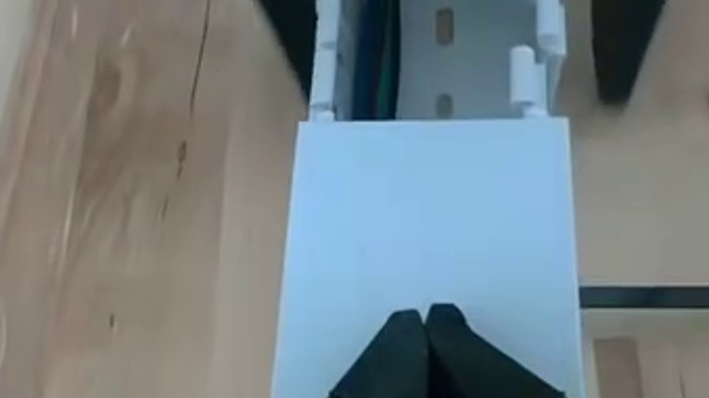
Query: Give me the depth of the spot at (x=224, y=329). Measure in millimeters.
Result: 155 mm
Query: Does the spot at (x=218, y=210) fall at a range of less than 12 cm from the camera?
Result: nope
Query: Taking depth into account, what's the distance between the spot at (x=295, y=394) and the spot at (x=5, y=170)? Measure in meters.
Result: 0.120 m
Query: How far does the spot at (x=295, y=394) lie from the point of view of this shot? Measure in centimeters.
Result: 10.5 cm
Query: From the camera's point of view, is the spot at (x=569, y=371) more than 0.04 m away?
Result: yep
